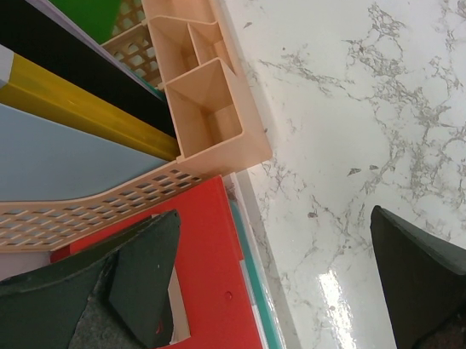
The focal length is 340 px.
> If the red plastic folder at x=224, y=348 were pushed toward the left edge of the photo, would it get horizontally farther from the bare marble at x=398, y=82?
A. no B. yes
B
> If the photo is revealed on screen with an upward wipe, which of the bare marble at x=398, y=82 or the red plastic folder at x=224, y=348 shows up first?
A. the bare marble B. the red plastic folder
B
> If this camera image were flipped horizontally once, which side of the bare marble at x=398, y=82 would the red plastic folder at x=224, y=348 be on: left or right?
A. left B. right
B
